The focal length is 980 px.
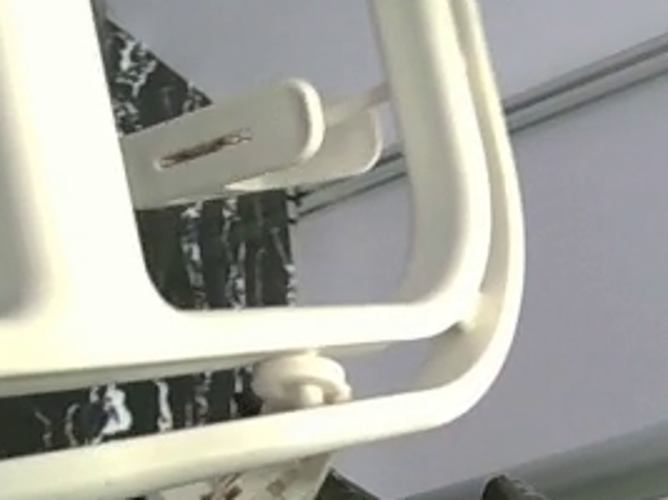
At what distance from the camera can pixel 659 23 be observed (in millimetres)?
934

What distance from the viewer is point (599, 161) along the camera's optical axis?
94.9cm

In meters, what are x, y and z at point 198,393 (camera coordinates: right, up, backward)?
(-0.113, -0.121, -0.810)

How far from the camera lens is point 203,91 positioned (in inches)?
38.24

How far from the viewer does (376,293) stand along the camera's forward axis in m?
1.017

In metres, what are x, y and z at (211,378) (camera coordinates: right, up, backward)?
(-0.105, -0.112, -0.834)

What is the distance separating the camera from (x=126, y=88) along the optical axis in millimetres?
871

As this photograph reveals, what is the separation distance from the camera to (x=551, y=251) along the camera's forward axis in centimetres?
93.6

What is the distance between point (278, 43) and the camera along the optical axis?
0.919 meters

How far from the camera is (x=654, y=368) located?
83.7 cm

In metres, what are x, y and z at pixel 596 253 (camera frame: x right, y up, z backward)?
(0.243, -0.005, -0.910)

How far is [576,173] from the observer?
956 mm
